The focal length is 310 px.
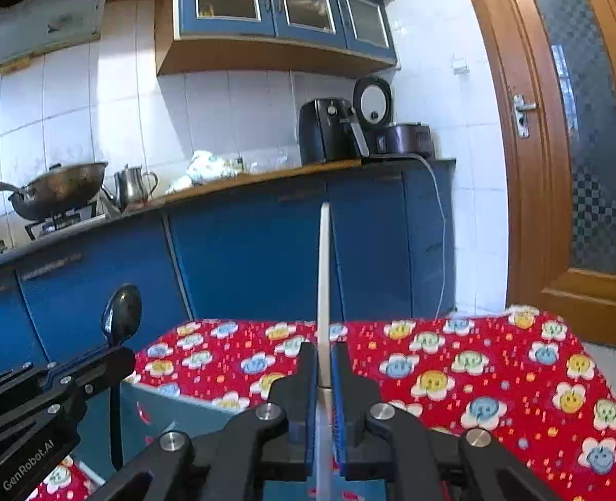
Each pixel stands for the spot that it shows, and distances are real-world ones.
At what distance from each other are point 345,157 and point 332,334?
0.915 meters

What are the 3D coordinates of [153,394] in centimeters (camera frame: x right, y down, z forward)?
(-8.8, 7.9, 14.6)

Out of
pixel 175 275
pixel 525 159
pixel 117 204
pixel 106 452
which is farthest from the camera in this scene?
pixel 525 159

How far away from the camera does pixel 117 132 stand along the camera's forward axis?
0.943 metres

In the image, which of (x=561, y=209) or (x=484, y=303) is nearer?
(x=561, y=209)

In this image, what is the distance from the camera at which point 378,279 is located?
3.565 feet

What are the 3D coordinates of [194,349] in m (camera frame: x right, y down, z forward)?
(-0.156, 0.132, 0.391)

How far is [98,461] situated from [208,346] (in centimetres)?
26.0

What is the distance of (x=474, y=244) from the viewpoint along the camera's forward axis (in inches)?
52.34

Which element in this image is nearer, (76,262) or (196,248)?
(76,262)

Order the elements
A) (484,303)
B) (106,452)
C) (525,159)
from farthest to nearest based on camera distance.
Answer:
1. (484,303)
2. (525,159)
3. (106,452)

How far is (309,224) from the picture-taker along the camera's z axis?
0.876 m

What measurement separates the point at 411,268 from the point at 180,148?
1030 mm

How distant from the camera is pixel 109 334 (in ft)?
0.511

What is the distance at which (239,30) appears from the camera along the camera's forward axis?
86.0cm

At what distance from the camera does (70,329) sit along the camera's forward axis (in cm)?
51.7

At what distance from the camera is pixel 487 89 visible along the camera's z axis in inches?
41.73

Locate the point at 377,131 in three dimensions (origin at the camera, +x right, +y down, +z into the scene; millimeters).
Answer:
(306, -536, 1305)

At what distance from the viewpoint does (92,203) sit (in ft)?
2.448

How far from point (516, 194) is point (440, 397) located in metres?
1.194

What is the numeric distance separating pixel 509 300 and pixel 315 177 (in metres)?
1.055

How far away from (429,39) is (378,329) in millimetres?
1470

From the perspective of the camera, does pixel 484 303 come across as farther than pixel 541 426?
Yes
